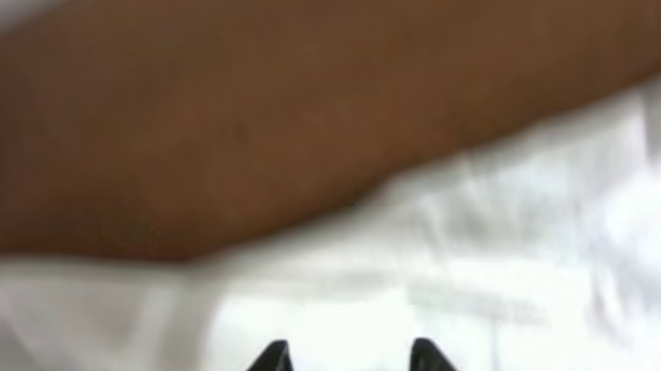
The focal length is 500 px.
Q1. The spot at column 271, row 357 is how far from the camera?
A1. 8.5 centimetres

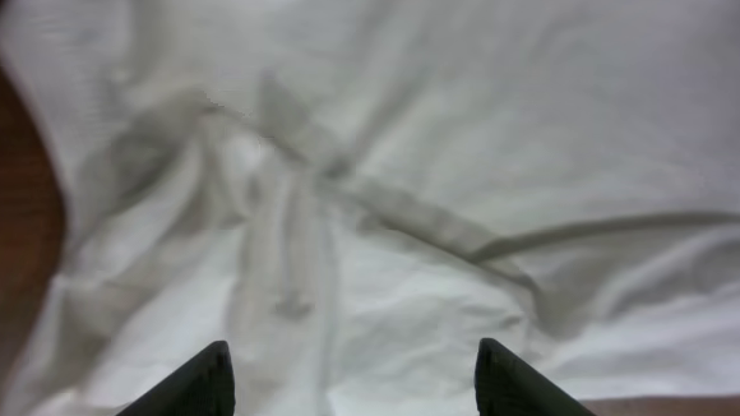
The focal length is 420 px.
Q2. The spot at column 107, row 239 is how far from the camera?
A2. 16.7 centimetres

